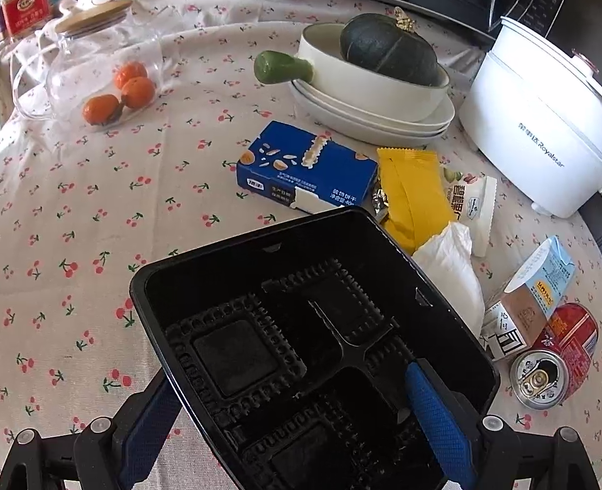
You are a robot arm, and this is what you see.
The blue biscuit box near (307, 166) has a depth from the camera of 20.4 cm.
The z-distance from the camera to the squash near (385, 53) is 21.5 cm.
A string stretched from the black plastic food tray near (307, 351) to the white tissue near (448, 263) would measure 9.1 cm.
